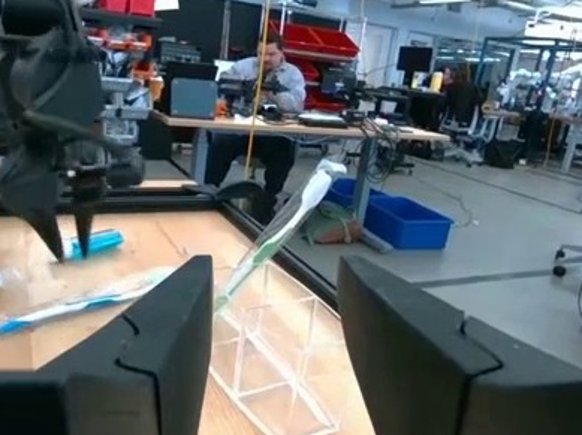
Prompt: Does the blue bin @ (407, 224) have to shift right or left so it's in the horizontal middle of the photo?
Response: Left.

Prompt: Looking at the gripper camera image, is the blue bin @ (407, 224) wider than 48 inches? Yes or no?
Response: No.

